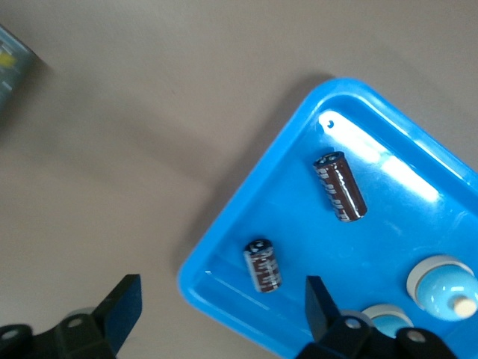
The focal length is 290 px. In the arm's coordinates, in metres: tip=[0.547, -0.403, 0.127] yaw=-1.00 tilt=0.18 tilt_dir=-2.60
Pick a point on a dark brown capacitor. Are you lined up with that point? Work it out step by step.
Dark brown capacitor: pixel (332, 168)
Going straight down, the gripper lands at: (230, 220)
Offset right in the image ≈ 0.090 m
Offset up in the image ≈ 0.047 m
Image right, in the arm's axes = (cos(yaw), sin(yaw)) = (cos(-1.00), sin(-1.00)) = (0.540, -0.841)
Image up, in the arm's axes = (-sin(yaw), cos(yaw)) = (0.841, 0.540)
Move = offset right * image right + offset up * image up = 0.090 * (0.540, -0.841) + 0.047 * (0.841, 0.540) = (0.088, -0.050) m
New position = tip + move = (0.547, -0.403) + (0.088, -0.050) = (0.635, -0.453) m
Distance to move = sqrt(0.088^2 + (-0.050)^2) = 0.101 m
Lined up (within 0.02 m)? 0.101 >= 0.02, so no
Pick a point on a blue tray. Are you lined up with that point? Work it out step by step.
Blue tray: pixel (419, 190)
Going straight down, the gripper lands at: (230, 220)
Offset right in the image ≈ 0.186 m
Offset up in the image ≈ 0.017 m
Image right, in the arm's axes = (cos(yaw), sin(yaw)) = (cos(-1.00), sin(-1.00)) = (0.540, -0.841)
Image up, in the arm's axes = (-sin(yaw), cos(yaw)) = (0.841, 0.540)
Move = offset right * image right + offset up * image up = 0.186 * (0.540, -0.841) + 0.017 * (0.841, 0.540) = (0.115, -0.147) m
New position = tip + move = (0.547, -0.403) + (0.115, -0.147) = (0.662, -0.550) m
Distance to move = sqrt(0.115^2 + (-0.147)^2) = 0.187 m
Lined up (within 0.02 m)? 0.187 >= 0.02, so no
